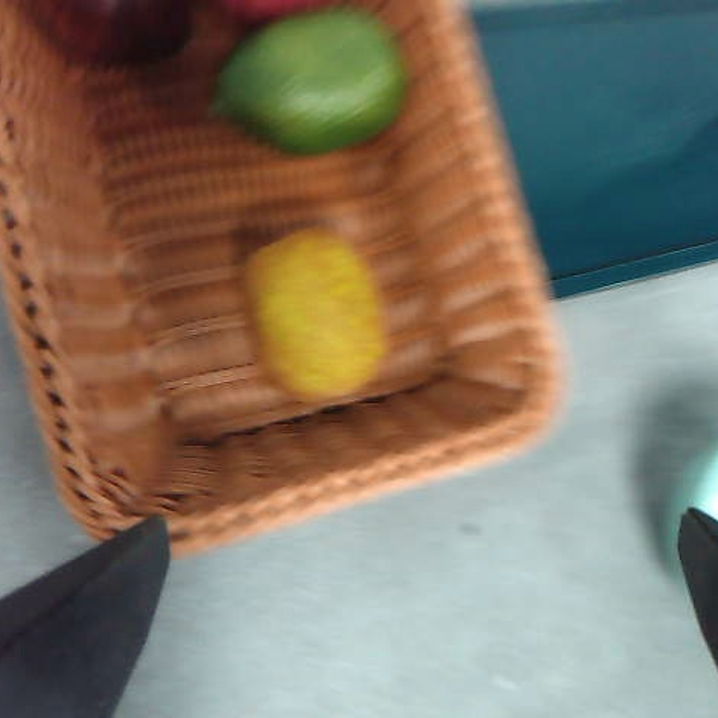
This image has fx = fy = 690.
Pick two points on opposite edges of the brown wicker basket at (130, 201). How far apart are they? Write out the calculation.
Real size ≈ 19.8 cm
Edges: (4, 290), (508, 166)
Size in pixels = sqrt((508 - 4)^2 + (290 - 166)^2) = 519 px
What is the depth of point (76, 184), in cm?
27.9
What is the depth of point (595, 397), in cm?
36.1
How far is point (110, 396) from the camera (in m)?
0.262
